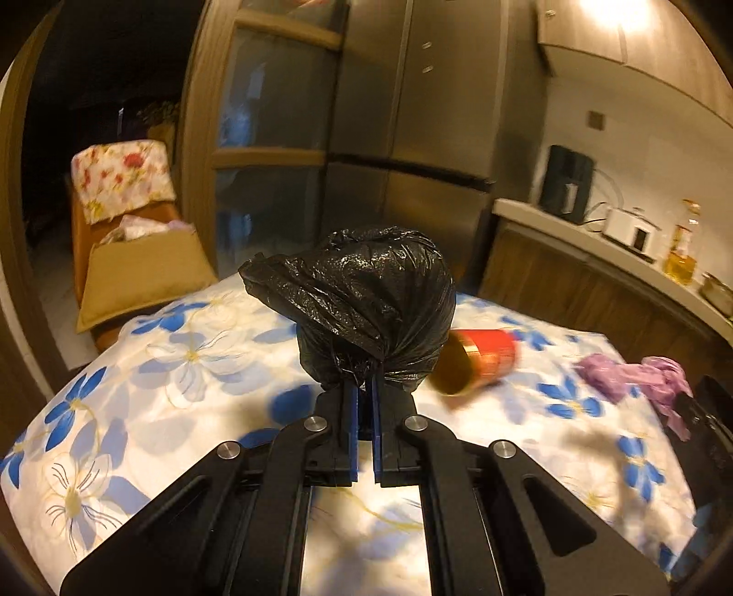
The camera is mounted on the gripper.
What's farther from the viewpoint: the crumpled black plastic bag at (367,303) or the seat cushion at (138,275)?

seat cushion

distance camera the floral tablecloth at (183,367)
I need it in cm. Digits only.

21.5

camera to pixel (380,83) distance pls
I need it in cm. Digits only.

81.5

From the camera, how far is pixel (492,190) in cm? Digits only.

76.5

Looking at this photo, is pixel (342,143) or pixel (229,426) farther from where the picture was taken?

pixel (342,143)

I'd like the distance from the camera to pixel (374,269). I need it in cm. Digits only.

10.7

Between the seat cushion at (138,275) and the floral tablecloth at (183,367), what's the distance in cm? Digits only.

54.7

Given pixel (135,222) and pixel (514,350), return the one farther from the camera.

pixel (135,222)

